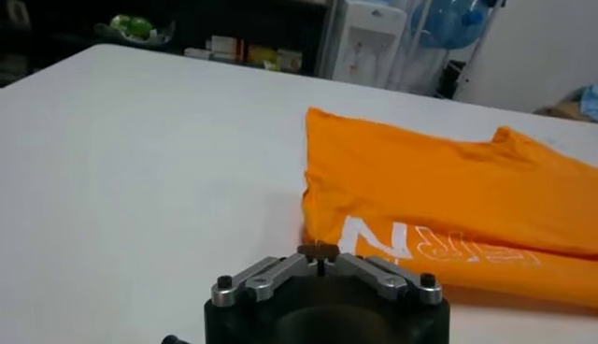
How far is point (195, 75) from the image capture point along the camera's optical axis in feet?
1.825

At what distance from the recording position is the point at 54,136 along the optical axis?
34.4cm

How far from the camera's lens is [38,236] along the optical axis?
0.239 m

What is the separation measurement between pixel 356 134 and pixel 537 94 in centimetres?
230.9

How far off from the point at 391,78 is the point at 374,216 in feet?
6.206

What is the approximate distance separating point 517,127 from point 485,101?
1.750 metres

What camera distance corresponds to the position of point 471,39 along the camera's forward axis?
4.867ft

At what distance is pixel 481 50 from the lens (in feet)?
6.324

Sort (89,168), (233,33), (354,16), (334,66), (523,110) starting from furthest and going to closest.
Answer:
(523,110) > (233,33) > (334,66) > (354,16) > (89,168)

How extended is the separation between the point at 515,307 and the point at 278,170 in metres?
0.263

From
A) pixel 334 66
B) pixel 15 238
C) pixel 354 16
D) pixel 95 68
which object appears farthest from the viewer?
pixel 334 66

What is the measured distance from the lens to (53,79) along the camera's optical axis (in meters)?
0.449

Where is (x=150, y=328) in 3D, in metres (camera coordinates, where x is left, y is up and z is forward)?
(0.099, -0.101, 0.200)

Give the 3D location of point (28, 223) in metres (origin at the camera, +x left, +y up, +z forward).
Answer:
(0.222, -0.040, 0.247)

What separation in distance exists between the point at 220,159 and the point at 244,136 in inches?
2.54

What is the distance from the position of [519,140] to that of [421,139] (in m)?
0.193

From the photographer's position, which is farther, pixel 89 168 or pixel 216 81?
pixel 216 81

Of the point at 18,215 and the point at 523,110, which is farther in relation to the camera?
the point at 523,110

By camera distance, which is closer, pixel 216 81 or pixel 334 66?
pixel 216 81

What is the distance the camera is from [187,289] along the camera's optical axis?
0.226 metres

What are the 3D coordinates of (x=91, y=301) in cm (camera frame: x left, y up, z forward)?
(14.3, -8.6, 20.7)

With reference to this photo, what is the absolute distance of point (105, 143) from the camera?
1.147ft

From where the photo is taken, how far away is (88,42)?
60.86 inches
